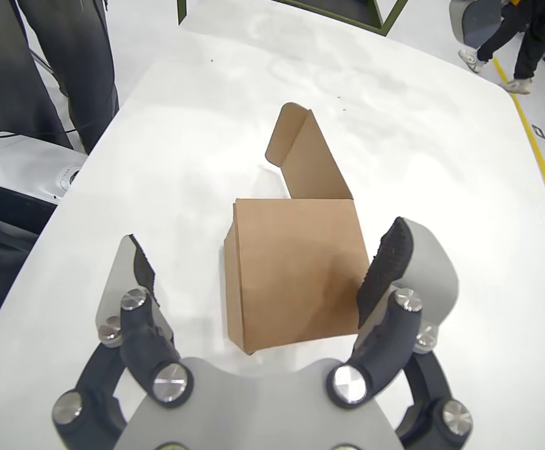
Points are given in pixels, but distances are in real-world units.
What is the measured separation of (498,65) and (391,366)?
11.956ft

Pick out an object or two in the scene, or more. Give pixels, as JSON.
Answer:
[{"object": "carton", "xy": [293, 272]}]

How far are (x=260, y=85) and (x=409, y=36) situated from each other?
266.2cm

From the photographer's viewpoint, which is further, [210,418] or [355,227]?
[355,227]

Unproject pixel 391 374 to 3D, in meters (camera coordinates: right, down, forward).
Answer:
(0.034, 0.043, 0.065)

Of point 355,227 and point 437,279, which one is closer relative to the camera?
point 437,279

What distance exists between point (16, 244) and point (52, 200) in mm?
145

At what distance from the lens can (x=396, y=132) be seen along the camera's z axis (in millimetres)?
311

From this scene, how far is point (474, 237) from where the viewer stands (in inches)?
10.59

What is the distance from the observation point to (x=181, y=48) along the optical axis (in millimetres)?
302

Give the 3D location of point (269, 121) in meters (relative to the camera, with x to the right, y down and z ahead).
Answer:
(-0.005, -0.123, 0.278)

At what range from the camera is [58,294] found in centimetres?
17.5

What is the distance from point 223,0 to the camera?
0.362 meters

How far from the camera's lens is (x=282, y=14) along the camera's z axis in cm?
37.3

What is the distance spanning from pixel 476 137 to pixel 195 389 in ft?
1.554

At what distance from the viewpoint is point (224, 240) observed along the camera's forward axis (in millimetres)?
210

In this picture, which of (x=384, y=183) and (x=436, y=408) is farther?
(x=384, y=183)

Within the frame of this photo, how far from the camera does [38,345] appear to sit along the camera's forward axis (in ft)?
0.525
